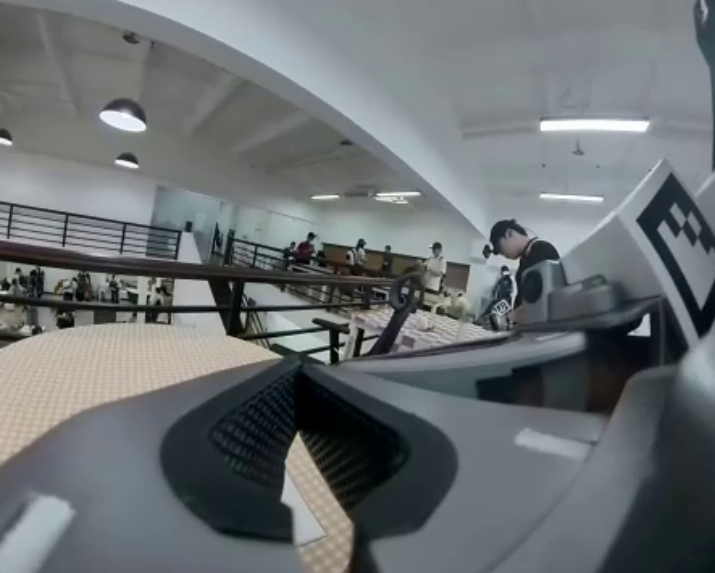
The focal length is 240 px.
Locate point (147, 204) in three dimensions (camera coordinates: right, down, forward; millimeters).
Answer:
(-5641, -2099, 4779)

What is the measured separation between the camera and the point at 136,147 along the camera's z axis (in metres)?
3.802

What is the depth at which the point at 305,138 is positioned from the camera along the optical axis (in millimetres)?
4793

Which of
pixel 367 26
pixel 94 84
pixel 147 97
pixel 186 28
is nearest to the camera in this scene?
pixel 186 28

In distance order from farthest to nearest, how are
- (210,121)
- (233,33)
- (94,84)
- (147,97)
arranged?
(210,121) > (147,97) > (94,84) > (233,33)

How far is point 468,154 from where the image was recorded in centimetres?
433.6

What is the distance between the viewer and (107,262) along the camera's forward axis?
2.294ft

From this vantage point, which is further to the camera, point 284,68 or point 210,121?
point 210,121

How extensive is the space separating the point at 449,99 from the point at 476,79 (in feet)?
1.802

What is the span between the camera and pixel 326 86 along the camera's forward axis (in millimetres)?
1347

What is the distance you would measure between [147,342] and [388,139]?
2.317 metres

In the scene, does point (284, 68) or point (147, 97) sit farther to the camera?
point (147, 97)

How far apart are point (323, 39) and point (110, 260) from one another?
2038mm

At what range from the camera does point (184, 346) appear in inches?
29.32

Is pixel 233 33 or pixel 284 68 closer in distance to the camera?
pixel 233 33

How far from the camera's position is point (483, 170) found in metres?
5.071

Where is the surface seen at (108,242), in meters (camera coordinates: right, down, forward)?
(-6.349, -0.882, 4.187)

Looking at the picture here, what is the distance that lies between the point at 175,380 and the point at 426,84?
3871mm

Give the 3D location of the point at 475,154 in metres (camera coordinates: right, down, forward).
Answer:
(2.508, -2.547, 4.435)

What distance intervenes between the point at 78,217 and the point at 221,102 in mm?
4647

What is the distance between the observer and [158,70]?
2198mm

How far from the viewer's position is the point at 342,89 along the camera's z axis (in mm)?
1473

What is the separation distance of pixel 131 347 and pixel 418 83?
3654 millimetres
